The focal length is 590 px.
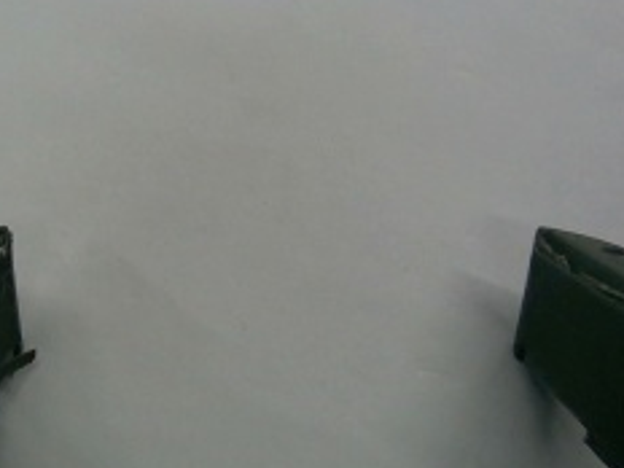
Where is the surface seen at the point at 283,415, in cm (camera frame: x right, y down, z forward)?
(-0.5, 3.0, 9.7)

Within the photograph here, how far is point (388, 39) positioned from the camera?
140mm

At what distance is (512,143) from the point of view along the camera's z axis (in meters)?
0.13

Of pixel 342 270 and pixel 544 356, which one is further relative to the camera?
pixel 342 270

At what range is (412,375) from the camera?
104 mm

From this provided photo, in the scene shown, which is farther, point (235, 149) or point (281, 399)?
point (235, 149)

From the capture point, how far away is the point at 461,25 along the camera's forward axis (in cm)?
14.5

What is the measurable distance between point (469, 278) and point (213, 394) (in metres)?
0.05

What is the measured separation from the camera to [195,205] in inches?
4.41

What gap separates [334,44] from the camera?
0.14 meters

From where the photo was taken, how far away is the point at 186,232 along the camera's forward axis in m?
0.11

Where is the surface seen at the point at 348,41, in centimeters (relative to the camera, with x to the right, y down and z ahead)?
(0.8, -4.5, 13.8)

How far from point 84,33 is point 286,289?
76 mm

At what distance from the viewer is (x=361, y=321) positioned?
0.350 feet

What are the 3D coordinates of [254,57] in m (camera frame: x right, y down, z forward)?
(-0.013, -0.040, 0.132)

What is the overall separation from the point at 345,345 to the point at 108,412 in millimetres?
42

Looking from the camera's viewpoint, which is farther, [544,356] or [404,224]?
[404,224]

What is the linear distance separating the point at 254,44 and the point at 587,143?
0.07 meters

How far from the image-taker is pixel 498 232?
0.393 feet

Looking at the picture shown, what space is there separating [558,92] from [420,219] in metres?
0.05

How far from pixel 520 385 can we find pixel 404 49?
77 mm
